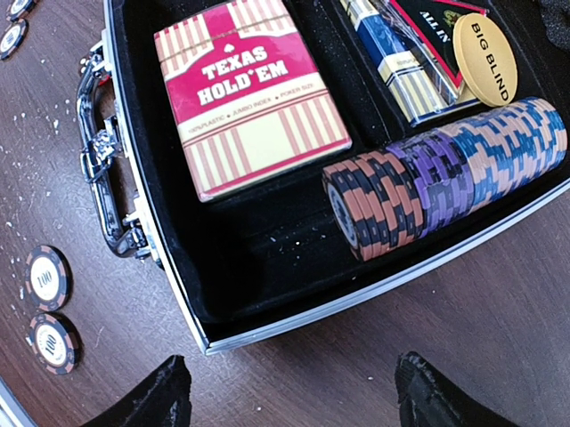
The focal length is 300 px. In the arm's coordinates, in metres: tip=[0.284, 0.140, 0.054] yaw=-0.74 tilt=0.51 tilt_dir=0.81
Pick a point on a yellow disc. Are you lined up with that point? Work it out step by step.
Yellow disc: pixel (484, 52)
Going straight down, the gripper lands at: (293, 334)
Error right in the picture ≈ 0.090 m
Error up in the picture ≈ 0.127 m
Picture right, in the arm's axes = (cos(yaw), sin(yaw)) = (cos(-0.74), sin(-0.74)) = (0.738, -0.674)
Picture up, in the arm's axes = (-sin(yaw), cos(yaw)) = (0.674, 0.738)
Move = error right × picture right + error up × picture up = 0.090 × (0.738, -0.674) + 0.127 × (0.674, 0.738) = (0.152, 0.033) m
Goal = tip + move = (0.284, 0.140) + (0.152, 0.033) = (0.436, 0.173) m
Distance to move = √(0.152² + 0.033²) = 0.156 m
Lined up (within 0.02 m)? 0.156 ≥ 0.02, so no
